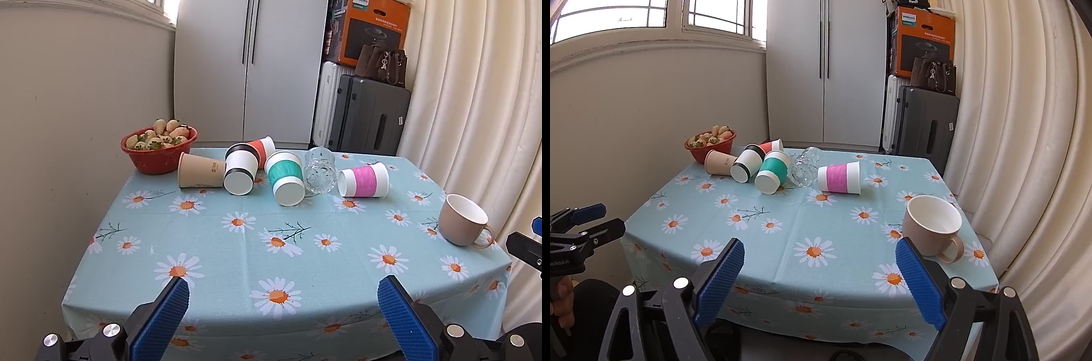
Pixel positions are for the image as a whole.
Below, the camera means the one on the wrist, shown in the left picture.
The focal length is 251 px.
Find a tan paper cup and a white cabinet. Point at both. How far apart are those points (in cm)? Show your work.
Tan paper cup: pixel (200, 170), depth ≈ 44.2 cm
White cabinet: pixel (251, 42), depth ≈ 137.1 cm
Gap across the image ≈ 104.3 cm
Depth gap = 137.1 - 44.2 = 92.9 cm
Total distance = √(gap across the image² + depth gap²) = √(104.3² + 92.9²) = 139.7 cm
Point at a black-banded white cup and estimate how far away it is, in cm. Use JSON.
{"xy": [239, 172], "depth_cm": 43.7}
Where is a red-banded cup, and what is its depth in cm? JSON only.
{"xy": [262, 148], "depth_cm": 52.9}
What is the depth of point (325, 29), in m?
1.395
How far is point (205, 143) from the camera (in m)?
1.739
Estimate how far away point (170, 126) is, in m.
0.544
